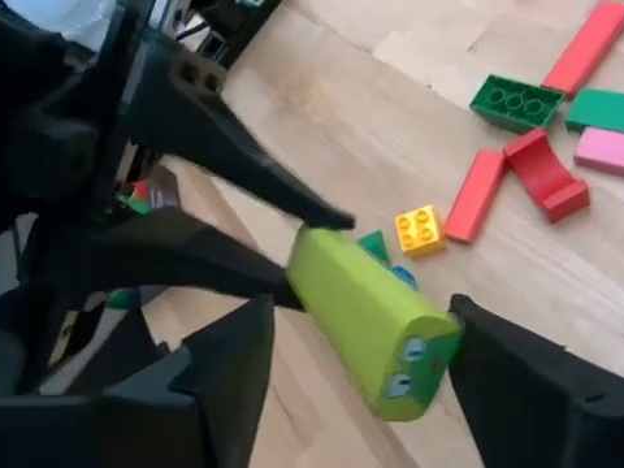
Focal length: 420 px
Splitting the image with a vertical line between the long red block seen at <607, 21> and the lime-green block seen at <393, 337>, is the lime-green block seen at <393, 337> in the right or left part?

left

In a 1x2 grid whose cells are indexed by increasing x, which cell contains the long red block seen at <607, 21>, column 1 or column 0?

column 1

